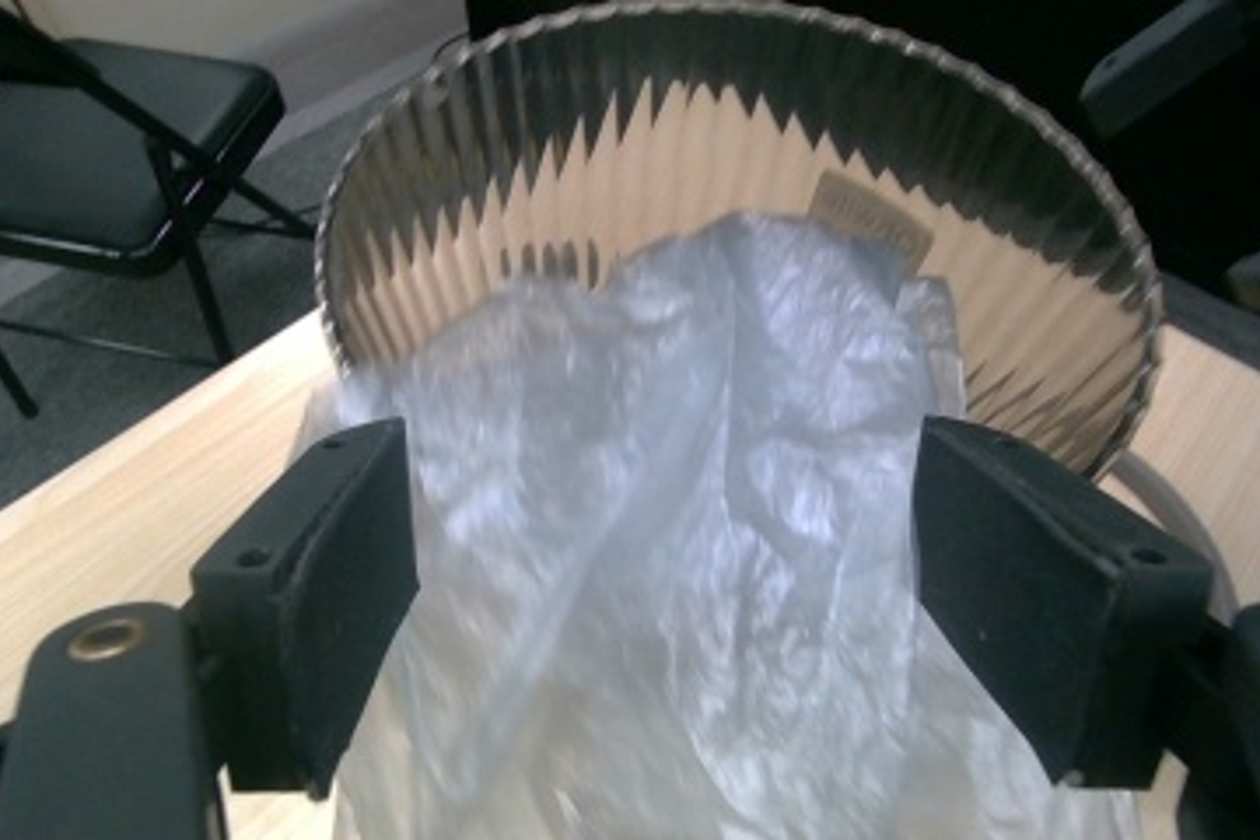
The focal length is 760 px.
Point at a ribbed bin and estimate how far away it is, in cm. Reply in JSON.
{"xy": [631, 120], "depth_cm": 27.3}
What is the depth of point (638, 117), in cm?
27.2
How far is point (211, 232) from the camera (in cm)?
147.5
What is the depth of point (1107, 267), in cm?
19.7
